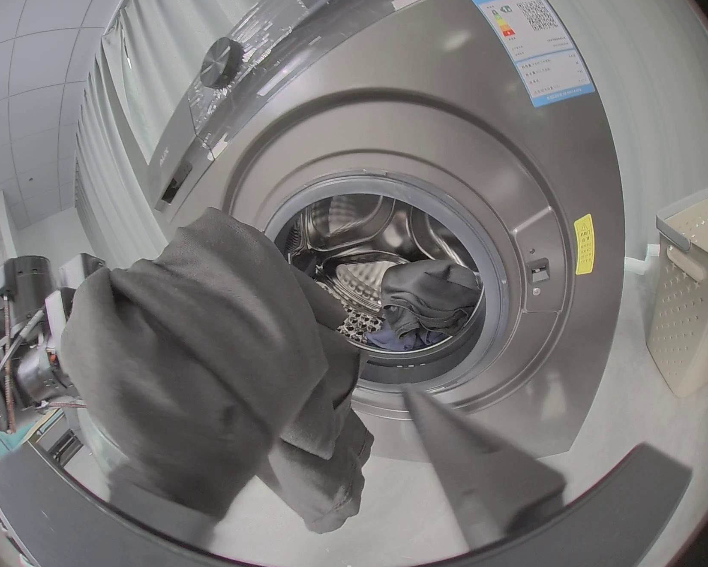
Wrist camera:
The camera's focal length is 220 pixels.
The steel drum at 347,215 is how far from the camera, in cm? 51.3
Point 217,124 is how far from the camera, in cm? 18.7
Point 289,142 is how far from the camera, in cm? 19.1
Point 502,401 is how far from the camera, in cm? 26.2
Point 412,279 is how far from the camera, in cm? 38.2
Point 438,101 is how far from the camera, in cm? 13.4
